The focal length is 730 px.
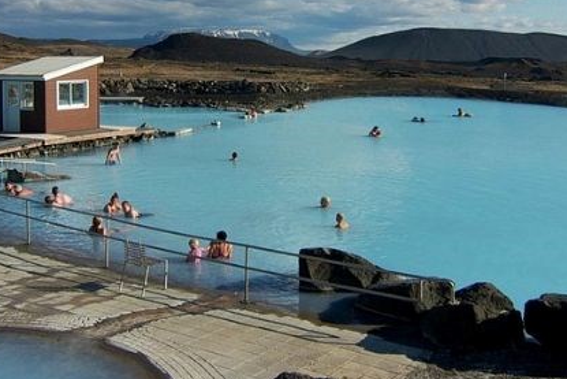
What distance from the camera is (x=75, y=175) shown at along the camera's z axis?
21631mm

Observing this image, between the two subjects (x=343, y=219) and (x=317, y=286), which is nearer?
(x=317, y=286)

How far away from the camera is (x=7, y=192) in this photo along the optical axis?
17658 millimetres

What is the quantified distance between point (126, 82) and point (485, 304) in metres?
51.1

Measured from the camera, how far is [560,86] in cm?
7351

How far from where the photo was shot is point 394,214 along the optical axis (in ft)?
71.1

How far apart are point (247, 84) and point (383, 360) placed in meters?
53.1

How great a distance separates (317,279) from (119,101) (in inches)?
1418

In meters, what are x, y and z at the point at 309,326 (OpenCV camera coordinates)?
(0.28, 1.59, 9.06)

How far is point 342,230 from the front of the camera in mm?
19046

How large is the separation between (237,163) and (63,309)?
1807 centimetres

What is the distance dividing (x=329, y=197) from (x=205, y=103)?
25782 millimetres

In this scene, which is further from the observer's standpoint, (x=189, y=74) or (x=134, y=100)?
(x=189, y=74)

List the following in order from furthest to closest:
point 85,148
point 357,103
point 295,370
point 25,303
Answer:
point 357,103 > point 85,148 > point 25,303 > point 295,370

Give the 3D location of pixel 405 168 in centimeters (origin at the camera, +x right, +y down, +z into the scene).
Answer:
(455, -87, 2846)

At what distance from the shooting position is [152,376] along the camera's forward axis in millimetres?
7385

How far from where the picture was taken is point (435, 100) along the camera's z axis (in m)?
61.1

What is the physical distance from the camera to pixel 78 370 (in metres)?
7.57

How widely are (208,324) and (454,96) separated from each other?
5743cm

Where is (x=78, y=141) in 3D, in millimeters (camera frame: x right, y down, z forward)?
(-7166, -1666, 24968)

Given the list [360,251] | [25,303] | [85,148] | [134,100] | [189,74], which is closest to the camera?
[25,303]

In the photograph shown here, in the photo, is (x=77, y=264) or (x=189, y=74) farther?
(x=189, y=74)

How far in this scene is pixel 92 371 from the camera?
24.7 ft
